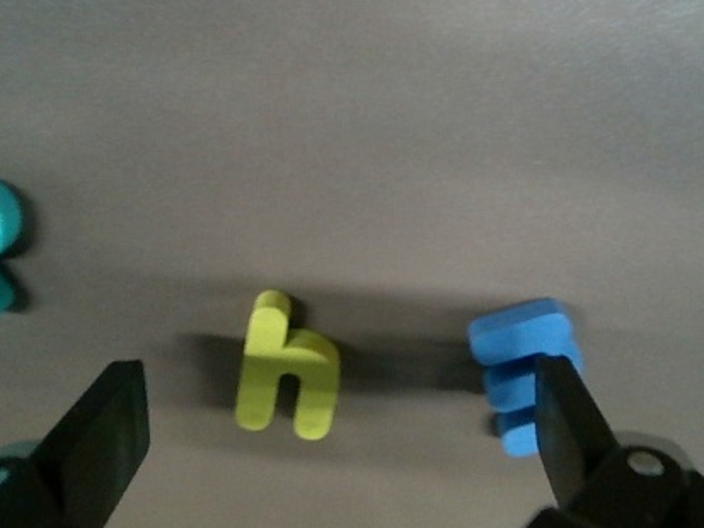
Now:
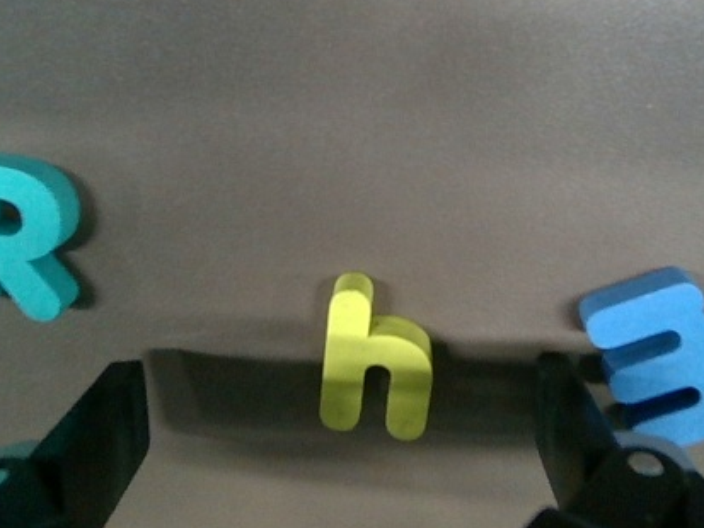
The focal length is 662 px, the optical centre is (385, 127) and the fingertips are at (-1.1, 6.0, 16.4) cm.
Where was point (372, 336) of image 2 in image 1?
[287, 348]
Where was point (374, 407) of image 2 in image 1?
[283, 410]
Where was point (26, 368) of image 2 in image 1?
out of view
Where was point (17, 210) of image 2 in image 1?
out of view
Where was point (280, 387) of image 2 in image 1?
[197, 387]
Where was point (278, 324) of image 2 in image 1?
[200, 332]
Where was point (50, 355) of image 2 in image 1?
out of view
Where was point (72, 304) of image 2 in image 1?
[7, 308]
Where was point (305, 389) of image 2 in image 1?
[221, 390]
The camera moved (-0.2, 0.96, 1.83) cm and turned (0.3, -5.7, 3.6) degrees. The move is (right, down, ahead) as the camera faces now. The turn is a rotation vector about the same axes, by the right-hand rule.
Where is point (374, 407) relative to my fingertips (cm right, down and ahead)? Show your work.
Same point in image 1: (283, 410)
Lens distortion: small
Corrected for the turn = (283, 410) rotated by (-0.3, 5.7, -3.6) degrees = (367, 415)
Shift in y = 415 - 407 = 8 px, too small to triangulate
Depth by eye ≈ 15.0 cm
Right of the camera = (x - centre x) · depth / focal length = (374 - 385) · 15.0 / 662 = -0.2 cm
Down from the camera = (y - centre y) · depth / focal length = (407 - 127) · 15.0 / 662 = 6.3 cm
From the fingertips = (right, down, depth) - fingertips = (-0.2, 6.3, 15.0) - (-1.1, 6.0, 16.4) = (0.9, 0.3, -1.4) cm
If I closed now, would that point be between the fingertips? yes
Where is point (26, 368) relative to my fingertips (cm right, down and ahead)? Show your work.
Same point in image 1: out of view, so can't triangulate
Depth by eye ≈ 15.4 cm
Right of the camera ≈ -8.5 cm
Down from the camera ≈ 5.7 cm
From the fingertips = (right, down, depth) - fingertips = (-8.5, 5.7, 15.4) - (-1.1, 6.0, 16.4) = (-7.4, -0.3, -1.0) cm
If I closed now, would that point be between the fingertips? no
